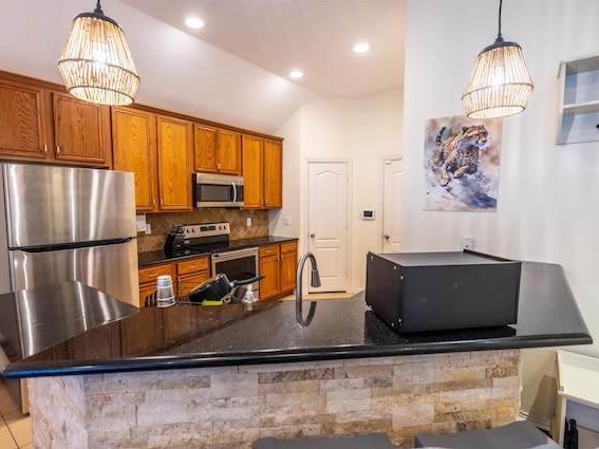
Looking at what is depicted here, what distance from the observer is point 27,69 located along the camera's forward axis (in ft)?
7.88

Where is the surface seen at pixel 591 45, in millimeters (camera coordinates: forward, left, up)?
(1833, -1680, 1031)

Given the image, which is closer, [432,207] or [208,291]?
[208,291]

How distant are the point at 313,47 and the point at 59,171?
2.58 meters

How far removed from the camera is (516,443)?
86 cm

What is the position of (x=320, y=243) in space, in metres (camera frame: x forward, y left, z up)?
(4.87, -0.33, -0.30)

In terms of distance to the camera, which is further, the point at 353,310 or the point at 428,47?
the point at 428,47

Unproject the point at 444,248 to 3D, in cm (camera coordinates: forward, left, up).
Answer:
(238, -109, -18)

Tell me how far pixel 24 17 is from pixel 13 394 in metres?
2.77

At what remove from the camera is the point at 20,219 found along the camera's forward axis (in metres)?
2.10

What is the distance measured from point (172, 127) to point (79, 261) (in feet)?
5.87

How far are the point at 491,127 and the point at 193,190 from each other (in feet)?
9.93

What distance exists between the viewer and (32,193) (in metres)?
2.13

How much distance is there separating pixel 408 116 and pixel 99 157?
9.09 ft

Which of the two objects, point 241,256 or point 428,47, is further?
point 241,256

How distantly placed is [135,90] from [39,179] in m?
1.33

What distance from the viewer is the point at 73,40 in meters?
1.25

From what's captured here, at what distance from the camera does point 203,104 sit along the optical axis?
3.68 m

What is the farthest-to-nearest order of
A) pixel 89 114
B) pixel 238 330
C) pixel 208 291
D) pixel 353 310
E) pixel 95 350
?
pixel 89 114
pixel 208 291
pixel 353 310
pixel 238 330
pixel 95 350

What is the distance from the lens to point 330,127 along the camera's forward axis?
4752mm

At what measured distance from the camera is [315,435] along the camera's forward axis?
2.96 feet

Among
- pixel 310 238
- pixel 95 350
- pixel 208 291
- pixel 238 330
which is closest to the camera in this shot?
pixel 95 350

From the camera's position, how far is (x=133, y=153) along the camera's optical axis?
3129mm
